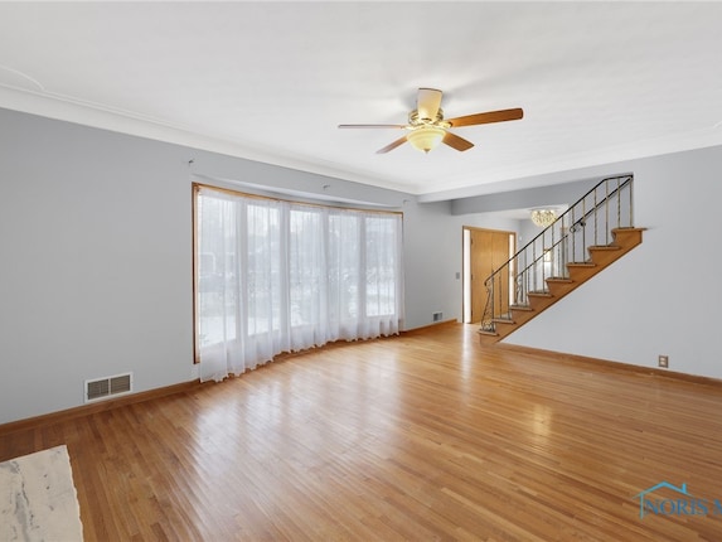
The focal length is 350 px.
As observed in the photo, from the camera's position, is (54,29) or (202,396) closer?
(54,29)

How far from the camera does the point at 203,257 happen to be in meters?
4.11

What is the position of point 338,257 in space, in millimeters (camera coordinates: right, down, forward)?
(-369, -218, 5755)

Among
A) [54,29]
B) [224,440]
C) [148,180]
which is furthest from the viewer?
[148,180]

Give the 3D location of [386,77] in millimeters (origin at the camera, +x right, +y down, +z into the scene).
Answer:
(193, -1460, 2621)

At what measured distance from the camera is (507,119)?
2.60 metres

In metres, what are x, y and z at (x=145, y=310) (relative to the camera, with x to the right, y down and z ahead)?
(-2.20, 0.41, 3.61)

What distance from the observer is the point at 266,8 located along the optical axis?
6.41 feet

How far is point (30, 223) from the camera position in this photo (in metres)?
3.03

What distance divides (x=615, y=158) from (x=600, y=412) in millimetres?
3129

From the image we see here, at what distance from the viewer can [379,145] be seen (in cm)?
425

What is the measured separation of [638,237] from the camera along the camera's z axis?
168 inches

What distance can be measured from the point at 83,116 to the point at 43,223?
1.04 m

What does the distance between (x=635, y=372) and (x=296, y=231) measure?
4.89 meters

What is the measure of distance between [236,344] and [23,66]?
10.3ft

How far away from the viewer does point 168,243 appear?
12.4 feet

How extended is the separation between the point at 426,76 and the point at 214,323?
11.3 feet

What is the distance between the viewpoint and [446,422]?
3.00 meters

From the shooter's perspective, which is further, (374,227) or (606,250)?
(374,227)

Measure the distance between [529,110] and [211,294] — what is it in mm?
3912

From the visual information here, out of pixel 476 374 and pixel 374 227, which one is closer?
pixel 476 374

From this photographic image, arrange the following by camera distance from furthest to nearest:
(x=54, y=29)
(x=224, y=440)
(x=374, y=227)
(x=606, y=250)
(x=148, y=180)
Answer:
(x=374, y=227)
(x=606, y=250)
(x=148, y=180)
(x=224, y=440)
(x=54, y=29)

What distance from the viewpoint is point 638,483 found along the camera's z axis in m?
2.12
